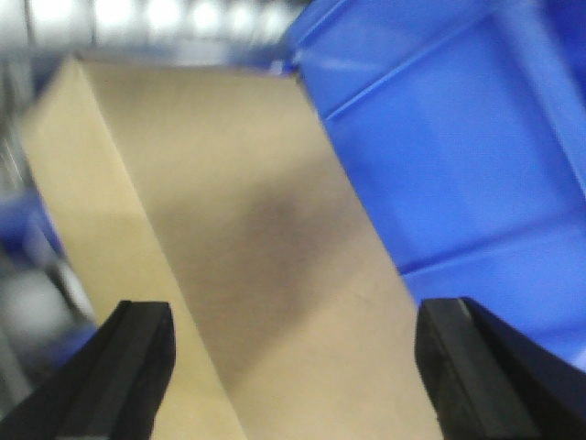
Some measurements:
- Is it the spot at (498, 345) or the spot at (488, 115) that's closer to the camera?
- The spot at (498, 345)
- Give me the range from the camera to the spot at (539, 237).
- ~255 mm
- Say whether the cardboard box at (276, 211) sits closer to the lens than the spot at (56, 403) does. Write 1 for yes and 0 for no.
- 0
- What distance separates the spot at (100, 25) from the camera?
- ~292 mm
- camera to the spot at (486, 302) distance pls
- ~286 mm
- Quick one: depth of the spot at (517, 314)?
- ~276 mm
